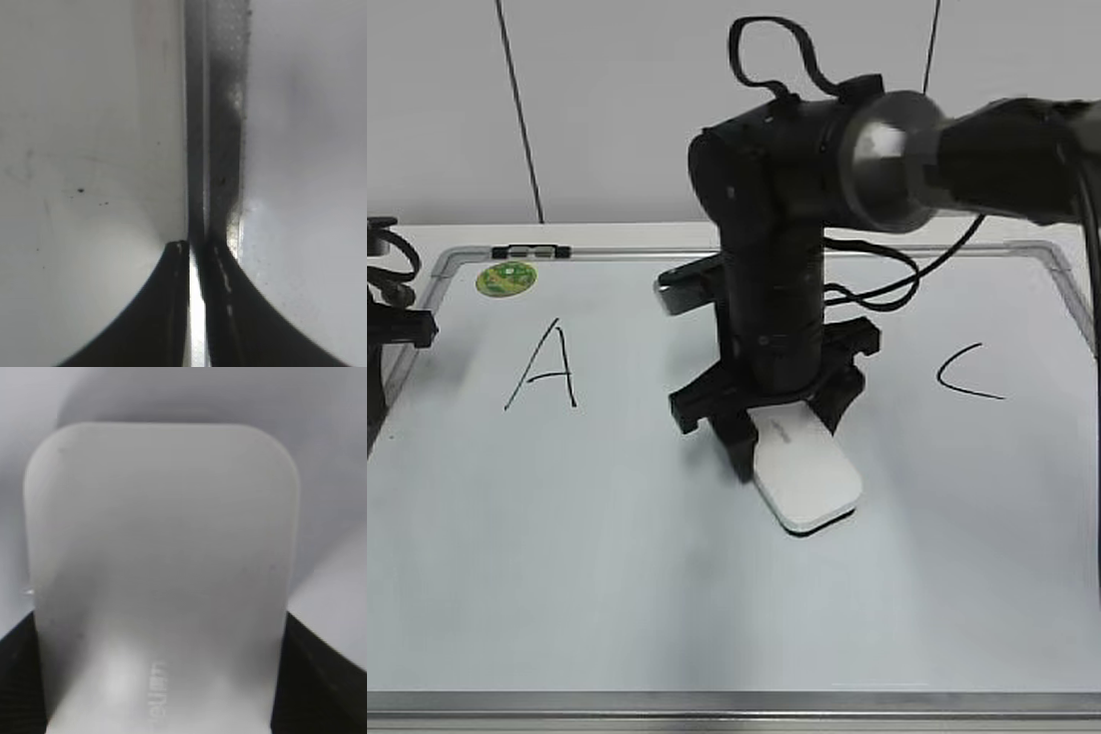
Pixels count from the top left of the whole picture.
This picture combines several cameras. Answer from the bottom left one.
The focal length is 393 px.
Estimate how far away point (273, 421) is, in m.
0.125
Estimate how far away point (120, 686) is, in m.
0.096
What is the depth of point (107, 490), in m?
0.085
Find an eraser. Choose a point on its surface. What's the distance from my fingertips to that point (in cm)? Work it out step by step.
Where the fingertips would meet: pixel (158, 627), depth ≈ 12.1 cm
Eraser: pixel (160, 567), depth ≈ 8.9 cm
Forward = object depth - fingertip depth = 8.9 - 12.1 = -3.2 cm
Right of the fingertips ≈ 0.1 cm
Down from the fingertips ≈ -2.0 cm
Distance = √(forward² + right² + down²) = √((-3.2)² + 0.1² + (-2.0)²) = 3.8 cm
